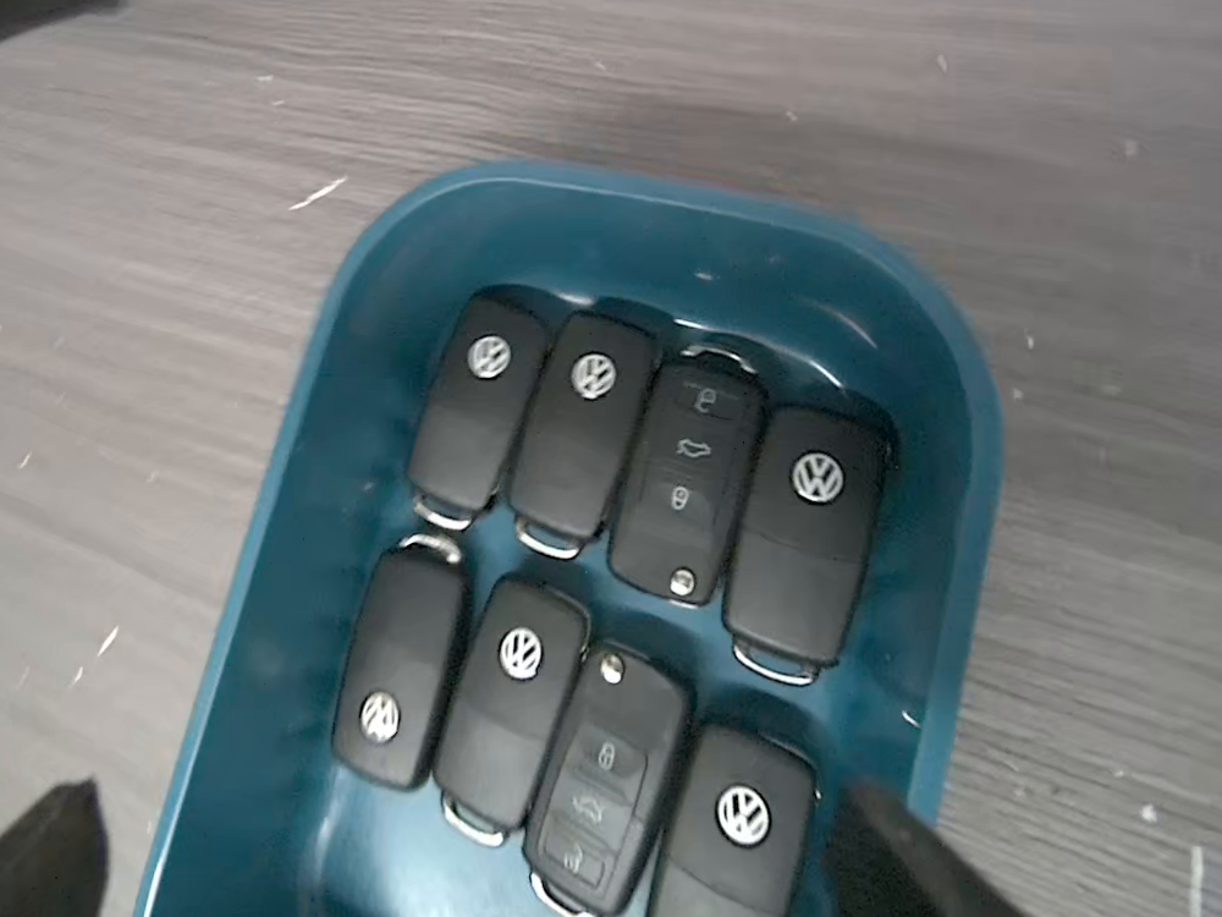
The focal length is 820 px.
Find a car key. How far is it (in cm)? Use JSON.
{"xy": [603, 784], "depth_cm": 22.0}
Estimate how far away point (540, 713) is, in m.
0.231
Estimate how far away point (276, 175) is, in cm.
32.5
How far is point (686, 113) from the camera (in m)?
0.274
